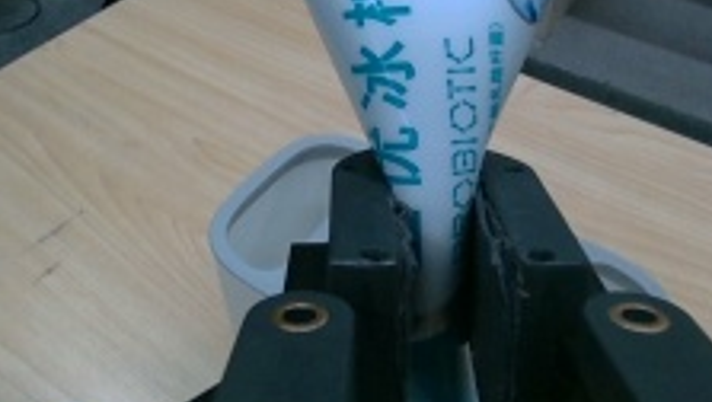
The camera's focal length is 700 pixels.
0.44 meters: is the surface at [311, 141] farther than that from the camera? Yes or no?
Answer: No.
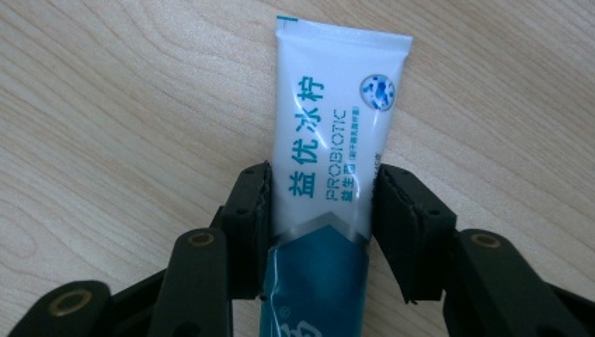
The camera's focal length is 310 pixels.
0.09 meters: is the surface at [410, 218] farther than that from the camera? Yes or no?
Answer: No.
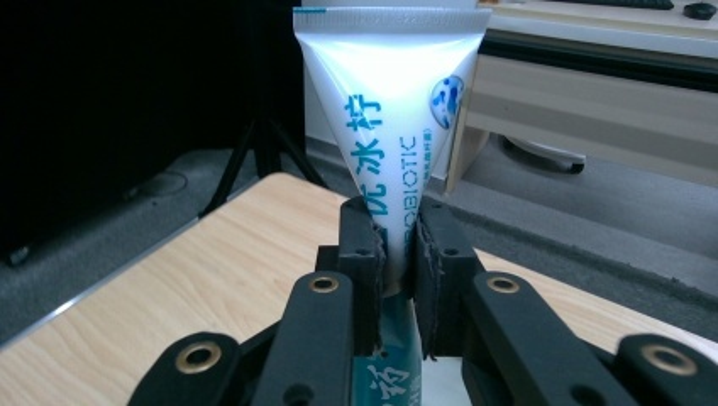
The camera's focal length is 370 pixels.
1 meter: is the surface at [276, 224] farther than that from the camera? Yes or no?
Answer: No.
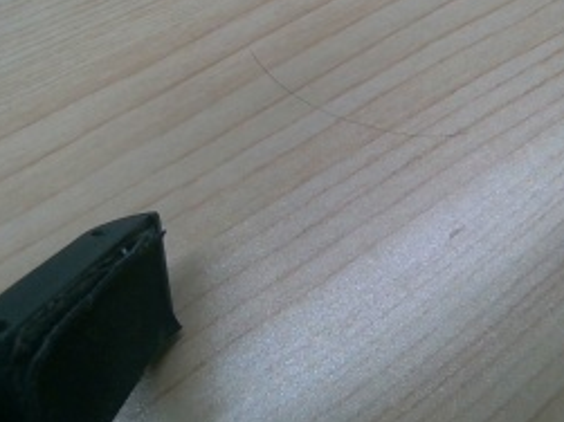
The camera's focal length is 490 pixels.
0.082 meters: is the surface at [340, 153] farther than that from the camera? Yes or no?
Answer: Yes.
